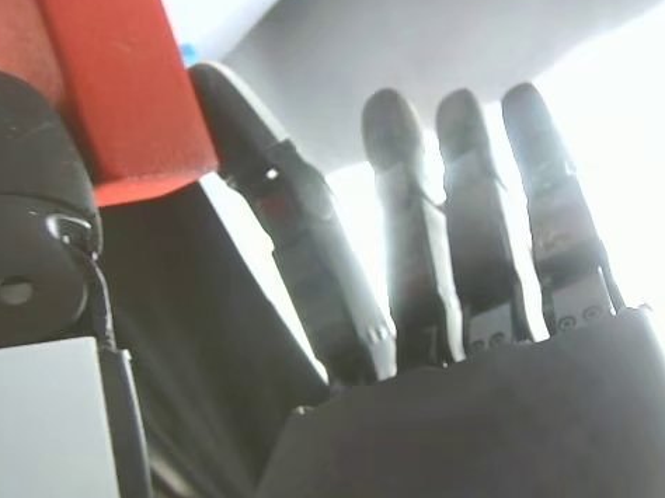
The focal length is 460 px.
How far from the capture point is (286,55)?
0.380m

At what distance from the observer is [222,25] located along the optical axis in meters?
0.336

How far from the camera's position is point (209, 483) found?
696mm

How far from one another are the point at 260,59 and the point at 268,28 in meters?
0.028

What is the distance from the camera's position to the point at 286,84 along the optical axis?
396 mm

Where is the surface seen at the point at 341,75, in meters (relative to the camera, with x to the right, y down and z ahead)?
(0.008, -0.128, 0.359)

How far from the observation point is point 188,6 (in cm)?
28.6

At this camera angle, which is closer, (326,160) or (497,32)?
(497,32)

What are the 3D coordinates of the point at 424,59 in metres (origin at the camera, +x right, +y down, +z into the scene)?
(0.061, -0.123, 0.310)

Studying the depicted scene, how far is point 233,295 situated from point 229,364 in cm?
10.4

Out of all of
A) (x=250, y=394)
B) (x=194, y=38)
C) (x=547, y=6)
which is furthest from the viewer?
(x=250, y=394)

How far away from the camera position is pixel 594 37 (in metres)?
0.246

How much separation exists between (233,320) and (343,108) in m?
0.419

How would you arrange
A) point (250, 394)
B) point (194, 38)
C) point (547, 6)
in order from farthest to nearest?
1. point (250, 394)
2. point (194, 38)
3. point (547, 6)

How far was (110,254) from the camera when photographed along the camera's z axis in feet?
2.307

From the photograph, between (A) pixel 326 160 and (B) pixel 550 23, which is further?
(A) pixel 326 160

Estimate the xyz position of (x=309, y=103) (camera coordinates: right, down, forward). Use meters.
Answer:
(-0.017, -0.116, 0.392)

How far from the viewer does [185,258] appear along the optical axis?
70.5 centimetres

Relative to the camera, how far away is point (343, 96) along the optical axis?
0.369 m

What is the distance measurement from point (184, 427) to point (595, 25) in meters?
0.701

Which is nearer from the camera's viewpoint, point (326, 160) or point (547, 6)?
point (547, 6)

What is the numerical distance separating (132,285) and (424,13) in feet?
1.868

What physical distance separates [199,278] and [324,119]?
390mm
